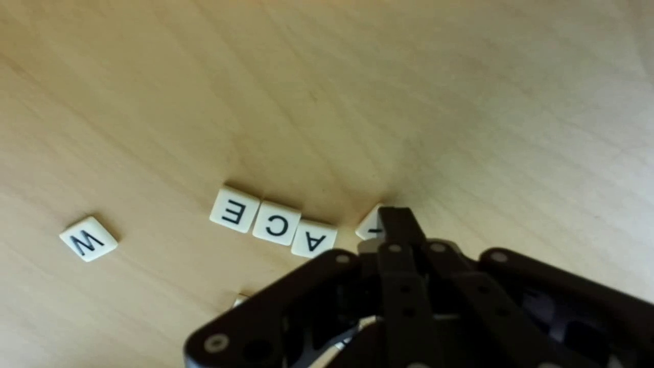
* **the loner width (real):** 0.8 in
* **the partly covered tile camera depth:** 6.9 in
